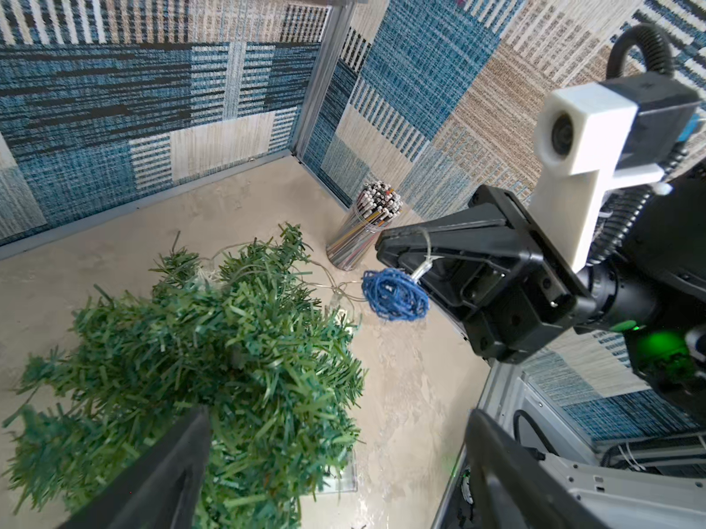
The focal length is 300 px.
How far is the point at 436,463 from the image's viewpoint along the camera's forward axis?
1.757 ft

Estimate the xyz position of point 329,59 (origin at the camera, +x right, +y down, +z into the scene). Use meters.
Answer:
(-0.055, -0.440, 0.665)

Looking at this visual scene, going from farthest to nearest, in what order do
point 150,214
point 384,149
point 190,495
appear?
point 384,149, point 150,214, point 190,495

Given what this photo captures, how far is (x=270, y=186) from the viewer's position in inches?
27.45

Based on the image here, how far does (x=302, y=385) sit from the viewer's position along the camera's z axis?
14.2 cm

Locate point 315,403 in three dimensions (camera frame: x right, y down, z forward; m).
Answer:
(-0.018, 0.061, 0.140)

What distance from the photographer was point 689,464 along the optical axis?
0.59 m

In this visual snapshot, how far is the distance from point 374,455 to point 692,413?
1.302 ft

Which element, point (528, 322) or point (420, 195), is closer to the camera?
point (528, 322)

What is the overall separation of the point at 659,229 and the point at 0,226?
73.7 centimetres

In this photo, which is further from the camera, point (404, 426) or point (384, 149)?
point (384, 149)

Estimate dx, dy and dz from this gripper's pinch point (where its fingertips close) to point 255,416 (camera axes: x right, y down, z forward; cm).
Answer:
(-4.4, 2.2, 4.9)

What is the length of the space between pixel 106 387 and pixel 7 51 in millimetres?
397

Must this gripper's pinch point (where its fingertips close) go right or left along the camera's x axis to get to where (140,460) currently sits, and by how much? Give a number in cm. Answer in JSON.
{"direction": "left", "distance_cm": 4.3}

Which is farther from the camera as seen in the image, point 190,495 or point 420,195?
point 420,195

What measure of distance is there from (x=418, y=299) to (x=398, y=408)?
46.0cm

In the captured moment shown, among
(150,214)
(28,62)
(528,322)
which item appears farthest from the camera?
(150,214)

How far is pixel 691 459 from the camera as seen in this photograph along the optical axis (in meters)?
0.59

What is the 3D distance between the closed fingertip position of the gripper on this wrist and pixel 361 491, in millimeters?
455

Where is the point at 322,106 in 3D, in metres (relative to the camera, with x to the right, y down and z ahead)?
(-0.078, -0.375, 0.734)

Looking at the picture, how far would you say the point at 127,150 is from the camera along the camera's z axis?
0.48 meters

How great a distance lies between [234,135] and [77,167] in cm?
29.3

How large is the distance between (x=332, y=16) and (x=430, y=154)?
0.34 meters

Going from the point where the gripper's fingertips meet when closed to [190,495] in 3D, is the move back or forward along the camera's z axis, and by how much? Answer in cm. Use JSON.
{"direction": "back", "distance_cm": 2.2}

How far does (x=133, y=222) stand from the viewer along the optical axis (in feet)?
1.67

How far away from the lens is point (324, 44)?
2.130 ft

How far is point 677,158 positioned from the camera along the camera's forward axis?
0.13m
